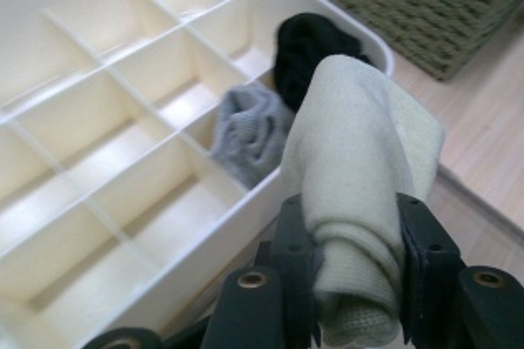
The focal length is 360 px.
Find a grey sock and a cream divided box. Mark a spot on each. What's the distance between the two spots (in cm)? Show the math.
Grey sock: pixel (253, 125), depth ≈ 17.8 cm
Cream divided box: pixel (153, 235), depth ≈ 21.9 cm
Difference across the image ≈ 8.9 cm
Depth difference = 21.9 - 17.8 = 4.1 cm
Straight-line distance = √(difference across the image² + depth difference²) = √(8.9² + 4.1²) = 9.8 cm
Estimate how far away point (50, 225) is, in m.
0.168
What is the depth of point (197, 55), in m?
0.249
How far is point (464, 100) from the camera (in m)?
0.311
